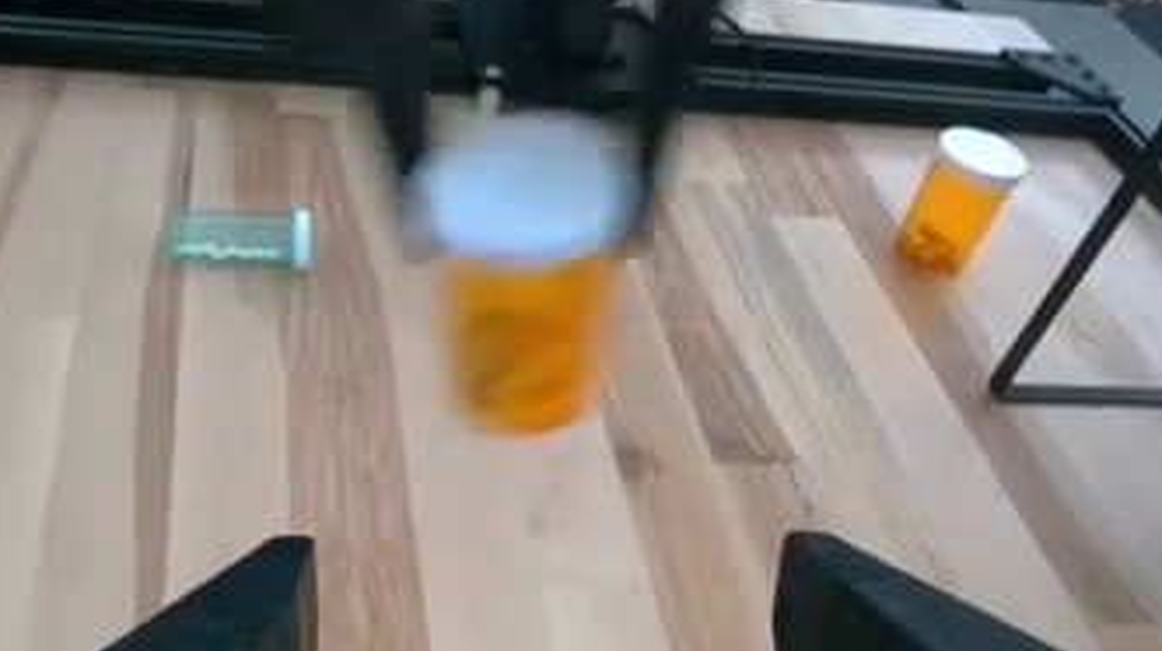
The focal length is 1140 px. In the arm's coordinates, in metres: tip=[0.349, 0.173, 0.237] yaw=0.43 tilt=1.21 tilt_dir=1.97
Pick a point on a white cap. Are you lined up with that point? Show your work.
White cap: pixel (526, 194)
Spot straight below the gripper: below the image
Error right in the image ≈ 0.010 m
Error up in the image ≈ 0.145 m
Image right, in the arm's axes = (cos(yaw), sin(yaw)) = (cos(0.43), sin(0.43)) = (0.909, 0.417)
Image up, in the arm's axes = (-sin(yaw), cos(yaw)) = (-0.417, 0.909)
Move = error right × image right + error up × image up = 0.010 × (0.909, 0.417) + 0.145 × (-0.417, 0.909) = (-0.051, 0.136) m
Goal = tip + move = (0.349, 0.173) + (-0.051, 0.136) = (0.298, 0.309) m
Distance to move = √((-0.051)² + 0.136²) = 0.145 m
Lined up (within 0.02 m)? 0.145 ≥ 0.02, so no
